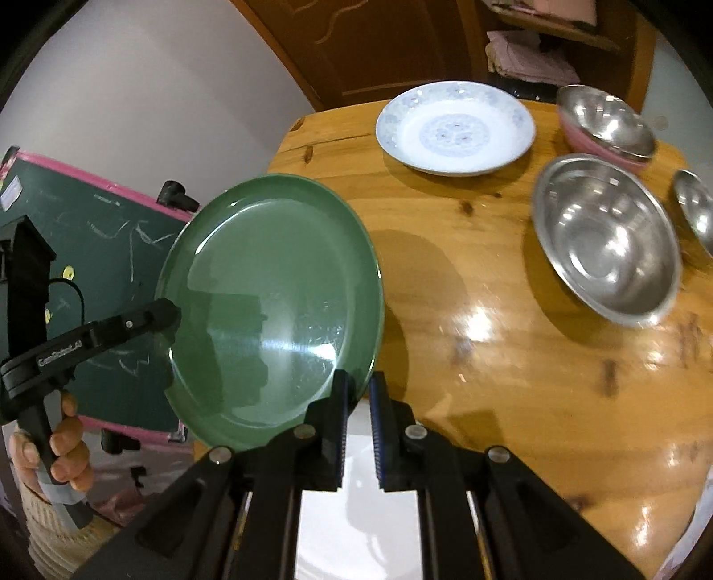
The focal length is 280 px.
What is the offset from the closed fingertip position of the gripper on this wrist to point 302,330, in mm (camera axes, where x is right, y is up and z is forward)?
(-31, 24, 18)

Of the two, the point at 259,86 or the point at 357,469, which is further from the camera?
the point at 259,86

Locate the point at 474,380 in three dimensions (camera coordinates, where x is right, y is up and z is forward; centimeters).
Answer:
(9.0, -5.6, 19.0)

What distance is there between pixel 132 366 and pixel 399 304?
21.57 inches

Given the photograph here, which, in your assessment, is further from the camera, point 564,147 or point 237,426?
point 564,147

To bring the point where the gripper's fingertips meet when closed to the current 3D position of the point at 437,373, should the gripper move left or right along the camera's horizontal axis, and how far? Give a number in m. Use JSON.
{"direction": "right", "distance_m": 0.062}

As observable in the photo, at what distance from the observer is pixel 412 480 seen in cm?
6.2

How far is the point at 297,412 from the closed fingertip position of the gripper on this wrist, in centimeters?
4.0

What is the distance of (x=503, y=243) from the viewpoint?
20.7 cm

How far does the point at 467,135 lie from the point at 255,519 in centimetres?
33.9

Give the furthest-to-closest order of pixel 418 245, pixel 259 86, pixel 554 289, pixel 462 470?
pixel 259 86, pixel 418 245, pixel 554 289, pixel 462 470

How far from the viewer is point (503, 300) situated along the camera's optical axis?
19.6cm

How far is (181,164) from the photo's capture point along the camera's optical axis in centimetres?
65.5

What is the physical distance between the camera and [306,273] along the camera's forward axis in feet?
0.496

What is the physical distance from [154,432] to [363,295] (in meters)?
0.619

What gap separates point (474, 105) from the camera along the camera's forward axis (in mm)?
241

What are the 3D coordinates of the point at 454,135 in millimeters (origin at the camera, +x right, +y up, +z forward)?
(108, 191, 246)

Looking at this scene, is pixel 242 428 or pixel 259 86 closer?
pixel 242 428

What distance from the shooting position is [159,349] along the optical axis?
16.0 cm

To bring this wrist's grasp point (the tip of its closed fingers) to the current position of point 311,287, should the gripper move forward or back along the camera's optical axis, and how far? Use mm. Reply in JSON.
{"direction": "forward", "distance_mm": 20}

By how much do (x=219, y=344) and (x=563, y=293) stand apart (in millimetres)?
262

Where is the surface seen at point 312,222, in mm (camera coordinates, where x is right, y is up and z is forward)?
(-26, 49, 151)

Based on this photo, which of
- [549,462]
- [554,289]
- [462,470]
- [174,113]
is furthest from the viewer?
[174,113]

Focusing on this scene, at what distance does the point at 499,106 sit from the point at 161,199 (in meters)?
0.613

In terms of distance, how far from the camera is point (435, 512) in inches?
1.76

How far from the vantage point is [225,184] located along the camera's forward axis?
844 millimetres

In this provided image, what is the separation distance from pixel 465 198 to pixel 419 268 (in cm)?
8.6
